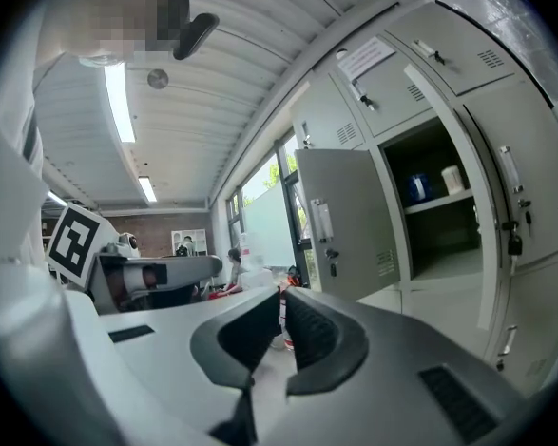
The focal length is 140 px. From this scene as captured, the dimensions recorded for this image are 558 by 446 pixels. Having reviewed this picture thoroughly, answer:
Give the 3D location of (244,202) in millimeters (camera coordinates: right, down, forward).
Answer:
(-770, -466, 3159)

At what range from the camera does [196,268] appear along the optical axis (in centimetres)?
14.6

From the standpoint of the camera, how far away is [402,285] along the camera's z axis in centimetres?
32.1

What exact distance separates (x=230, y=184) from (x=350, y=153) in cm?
308.6

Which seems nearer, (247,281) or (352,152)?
(352,152)

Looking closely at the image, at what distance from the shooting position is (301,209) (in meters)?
1.828

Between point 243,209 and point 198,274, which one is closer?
point 198,274

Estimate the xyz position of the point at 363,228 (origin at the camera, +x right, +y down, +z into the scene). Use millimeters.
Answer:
(217, 16, 336)

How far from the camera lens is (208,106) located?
1.422m

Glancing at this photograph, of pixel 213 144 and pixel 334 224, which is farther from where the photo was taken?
pixel 213 144

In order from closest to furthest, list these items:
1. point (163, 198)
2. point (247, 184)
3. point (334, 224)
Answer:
point (334, 224)
point (247, 184)
point (163, 198)

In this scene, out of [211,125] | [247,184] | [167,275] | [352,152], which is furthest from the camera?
[247,184]

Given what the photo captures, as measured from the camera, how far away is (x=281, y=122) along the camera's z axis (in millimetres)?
1611

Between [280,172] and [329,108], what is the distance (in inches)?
55.26

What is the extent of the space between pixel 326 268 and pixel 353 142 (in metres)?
0.425

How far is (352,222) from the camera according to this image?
0.334m

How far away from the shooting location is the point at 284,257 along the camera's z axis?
81.82 inches

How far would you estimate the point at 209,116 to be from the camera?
157.0 centimetres

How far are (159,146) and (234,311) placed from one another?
288.7 centimetres

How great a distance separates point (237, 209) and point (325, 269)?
10.966 ft

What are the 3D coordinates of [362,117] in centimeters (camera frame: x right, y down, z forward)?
(28.2, -35.7, 37.2)

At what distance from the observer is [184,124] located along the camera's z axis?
1561mm

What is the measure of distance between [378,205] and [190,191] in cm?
423.0
